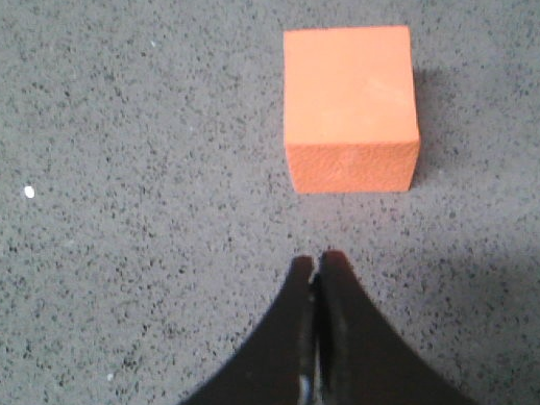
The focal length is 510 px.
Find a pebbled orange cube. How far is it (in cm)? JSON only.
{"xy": [351, 114], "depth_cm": 22.2}
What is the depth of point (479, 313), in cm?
24.0
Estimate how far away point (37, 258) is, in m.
0.261
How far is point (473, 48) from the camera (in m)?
0.307
